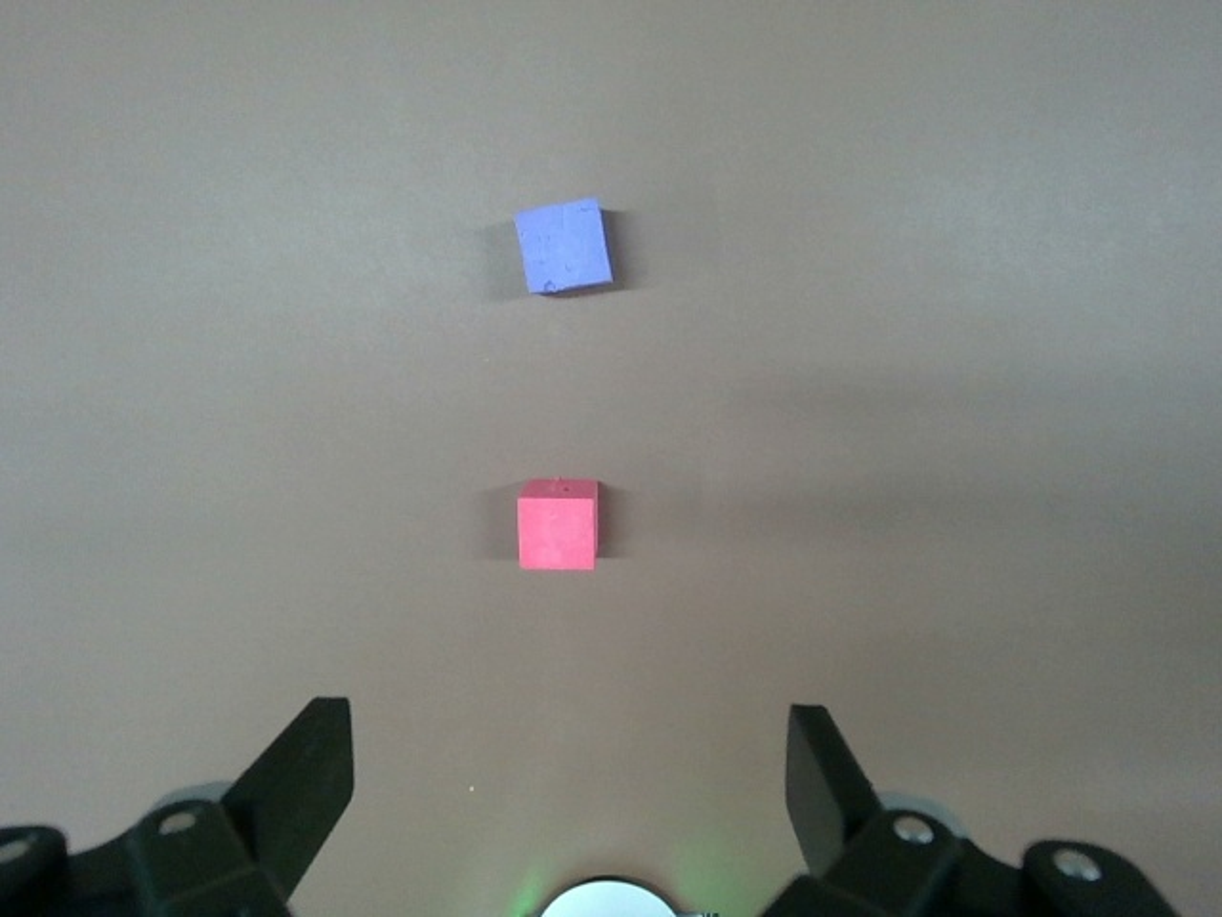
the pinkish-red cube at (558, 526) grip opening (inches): 2.5
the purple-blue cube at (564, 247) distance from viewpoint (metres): 0.537
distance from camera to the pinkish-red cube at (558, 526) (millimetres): 584
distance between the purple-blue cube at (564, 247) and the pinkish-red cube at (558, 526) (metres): 0.212
